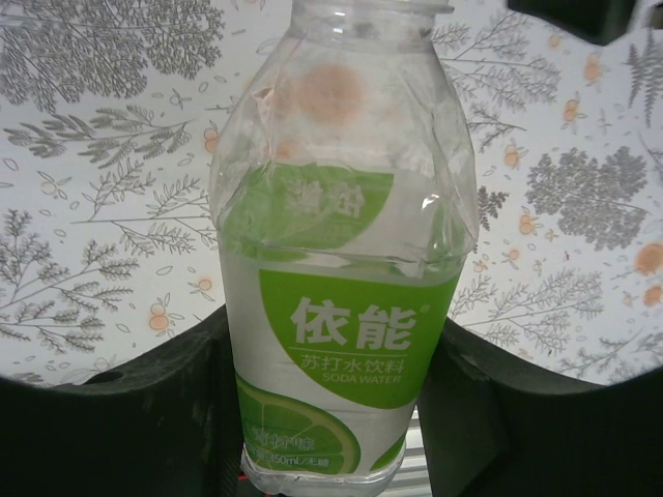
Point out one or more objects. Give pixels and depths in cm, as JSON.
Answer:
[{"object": "green-label bottle", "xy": [347, 259], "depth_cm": 8.8}]

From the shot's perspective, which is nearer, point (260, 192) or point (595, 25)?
point (260, 192)

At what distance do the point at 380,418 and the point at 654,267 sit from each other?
40.0 cm

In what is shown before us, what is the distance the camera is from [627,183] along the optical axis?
352 millimetres

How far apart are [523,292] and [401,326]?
0.301 meters

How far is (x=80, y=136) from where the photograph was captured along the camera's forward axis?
255mm

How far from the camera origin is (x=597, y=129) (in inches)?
13.15

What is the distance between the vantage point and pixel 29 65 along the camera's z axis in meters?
0.242

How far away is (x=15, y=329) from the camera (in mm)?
271

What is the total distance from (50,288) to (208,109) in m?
0.161

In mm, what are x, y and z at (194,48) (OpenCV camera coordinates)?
(-86, -130, 259)

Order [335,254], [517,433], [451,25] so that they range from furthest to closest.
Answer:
[451,25], [335,254], [517,433]

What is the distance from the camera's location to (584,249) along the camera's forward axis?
14.01 inches

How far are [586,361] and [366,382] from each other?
0.378 m

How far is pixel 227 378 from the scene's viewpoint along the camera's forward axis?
0.346 feet

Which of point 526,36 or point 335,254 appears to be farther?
point 526,36

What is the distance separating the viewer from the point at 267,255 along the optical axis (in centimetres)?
9.0

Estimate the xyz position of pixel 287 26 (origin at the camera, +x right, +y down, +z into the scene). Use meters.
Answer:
(-0.027, -0.148, 0.268)
